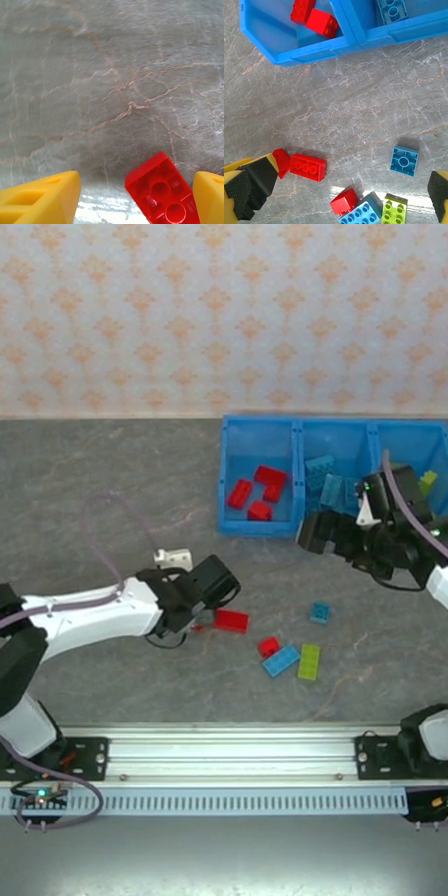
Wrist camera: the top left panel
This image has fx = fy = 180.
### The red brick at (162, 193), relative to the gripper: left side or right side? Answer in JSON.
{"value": "right"}

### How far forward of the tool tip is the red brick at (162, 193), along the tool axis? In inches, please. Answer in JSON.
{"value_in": 0.3}

